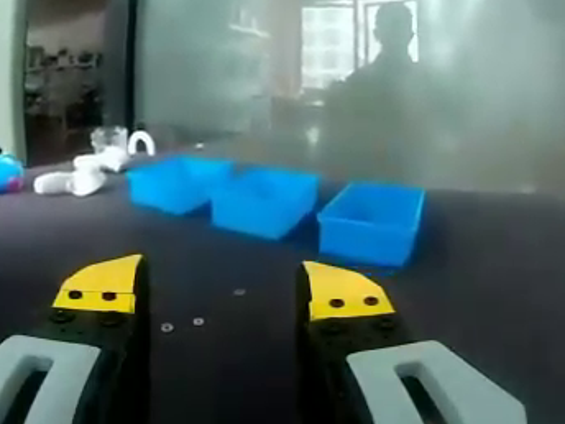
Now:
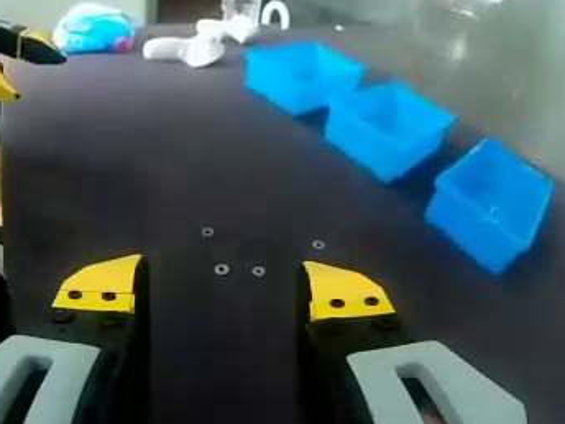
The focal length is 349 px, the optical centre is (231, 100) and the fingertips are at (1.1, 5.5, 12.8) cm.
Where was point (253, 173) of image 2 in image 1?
[163, 260]
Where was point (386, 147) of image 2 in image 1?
[270, 210]
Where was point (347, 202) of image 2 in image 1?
[250, 260]
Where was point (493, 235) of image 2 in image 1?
[386, 237]
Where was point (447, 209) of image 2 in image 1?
[337, 235]
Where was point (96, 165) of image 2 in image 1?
[24, 277]
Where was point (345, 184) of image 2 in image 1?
[244, 250]
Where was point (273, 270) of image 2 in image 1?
[211, 317]
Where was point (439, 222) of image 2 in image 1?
[333, 250]
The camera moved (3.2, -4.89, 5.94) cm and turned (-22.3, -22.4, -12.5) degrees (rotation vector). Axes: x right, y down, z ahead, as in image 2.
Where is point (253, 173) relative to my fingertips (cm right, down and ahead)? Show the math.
Match in image 1: (163, 260)
Lens distortion: too large to triangulate
Estimated depth: about 35.0 cm
Right of the camera: about 2.3 cm
Down from the camera: about 7.5 cm
From the fingertips = (right, down, depth) - fingertips = (2.3, 7.5, 35.0) - (1.1, 5.5, 12.8) = (1.2, 2.0, 22.2) cm
Between the fingers? no
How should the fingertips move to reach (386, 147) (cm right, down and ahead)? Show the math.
Match in image 1: (270, 210)
Lens distortion: noticeable, but triangulation still works here
With the camera's turn undone = (270, 210) rotated by (22.3, 22.4, 12.5) degrees = (404, 97)
Parallax in y = 97 - 147 = -50 px
Pixels from centre = 97 - 100 = -3 px
Depth = (focal length * move down - pixels from centre * move ahead) / parallax = (349 * (-4.89) - (-3) * 5.94) / (-50) = (-1706.61 - (-17.82)) / (-50) = -1688.79 / (-50) = 33.8 cm
Right of the camera: about 16.3 cm
Down from the camera: about 4.9 cm
From the fingertips = (right, down, depth) - fingertips = (16.3, 4.9, 33.8) - (1.1, 5.5, 12.8) = (15.2, -0.6, 21.0) cm
Between the fingers? no
